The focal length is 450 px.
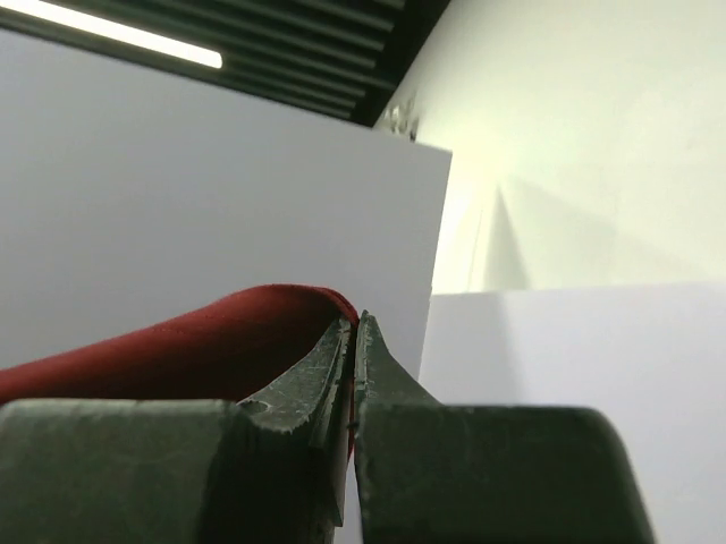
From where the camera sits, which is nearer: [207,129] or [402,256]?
[207,129]

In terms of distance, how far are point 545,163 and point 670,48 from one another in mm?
237

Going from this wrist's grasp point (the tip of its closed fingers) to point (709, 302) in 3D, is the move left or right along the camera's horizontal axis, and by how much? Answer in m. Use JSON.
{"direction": "right", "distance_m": 0.272}

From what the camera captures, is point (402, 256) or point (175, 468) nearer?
point (175, 468)

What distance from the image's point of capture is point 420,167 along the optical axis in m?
0.894

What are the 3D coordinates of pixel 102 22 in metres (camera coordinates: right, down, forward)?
(-0.844, -0.777, 1.381)

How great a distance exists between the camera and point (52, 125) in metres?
0.729

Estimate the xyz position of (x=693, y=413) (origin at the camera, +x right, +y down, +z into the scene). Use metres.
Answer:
(0.251, 0.112, 0.344)

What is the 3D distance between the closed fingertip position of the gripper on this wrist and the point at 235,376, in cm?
4.2

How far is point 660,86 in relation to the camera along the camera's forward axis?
547mm

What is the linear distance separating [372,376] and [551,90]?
80.8cm

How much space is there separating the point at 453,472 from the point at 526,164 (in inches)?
32.90

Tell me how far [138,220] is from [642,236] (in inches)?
30.15

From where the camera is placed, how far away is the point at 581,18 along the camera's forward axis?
72.1 cm

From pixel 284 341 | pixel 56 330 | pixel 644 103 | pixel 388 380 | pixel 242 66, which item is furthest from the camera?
pixel 242 66

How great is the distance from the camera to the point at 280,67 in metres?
1.651

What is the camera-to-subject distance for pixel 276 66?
1646 mm

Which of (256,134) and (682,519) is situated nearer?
(682,519)

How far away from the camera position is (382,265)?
0.878m

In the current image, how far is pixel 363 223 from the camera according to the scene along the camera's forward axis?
0.864m

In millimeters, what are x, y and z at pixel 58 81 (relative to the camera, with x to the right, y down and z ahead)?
(-520, -313, 731)

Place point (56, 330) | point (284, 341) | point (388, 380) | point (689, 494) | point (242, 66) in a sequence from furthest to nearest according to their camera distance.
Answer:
point (242, 66) → point (56, 330) → point (689, 494) → point (284, 341) → point (388, 380)

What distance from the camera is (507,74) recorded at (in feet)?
3.018

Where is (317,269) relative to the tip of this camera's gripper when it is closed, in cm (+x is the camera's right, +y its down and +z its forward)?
(-9.8, -1.9, 69.5)

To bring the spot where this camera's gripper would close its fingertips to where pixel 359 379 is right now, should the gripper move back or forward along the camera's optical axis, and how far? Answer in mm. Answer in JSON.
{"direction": "back", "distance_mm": 57}

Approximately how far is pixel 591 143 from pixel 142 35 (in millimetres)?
1455

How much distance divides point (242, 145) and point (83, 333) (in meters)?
0.423
